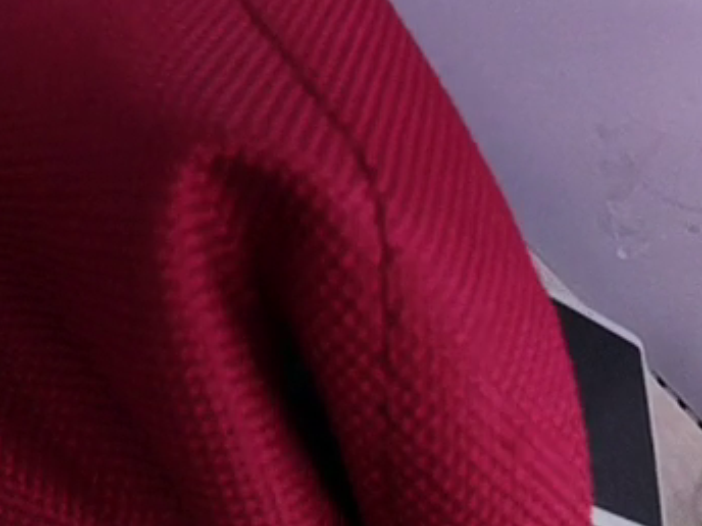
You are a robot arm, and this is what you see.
Depth reading at pixel (309,155)? Give it in inches. A rough figure will do. Say it as you would aloud. -> two inches
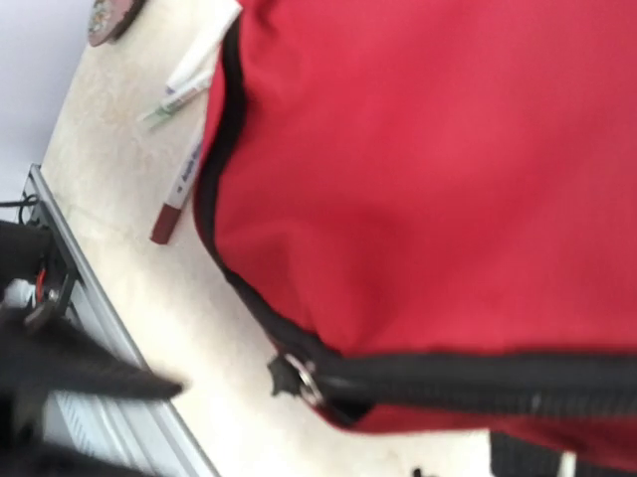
Depth reading at pixel (62,42)? Give it in inches. A rough figure will do. Say it as you would aloud. -> twenty-five inches
